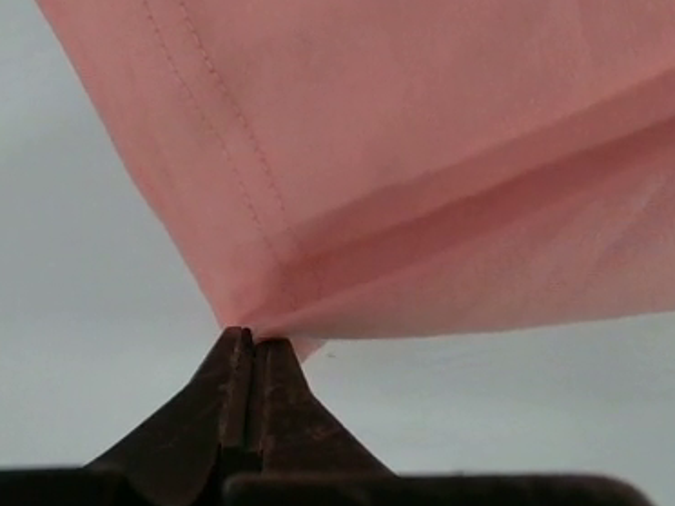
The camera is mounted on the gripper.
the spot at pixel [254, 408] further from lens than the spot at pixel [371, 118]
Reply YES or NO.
NO
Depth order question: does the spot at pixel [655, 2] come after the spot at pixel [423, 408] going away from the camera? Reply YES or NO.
NO
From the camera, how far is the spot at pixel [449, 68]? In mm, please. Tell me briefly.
131 millimetres, roughly.
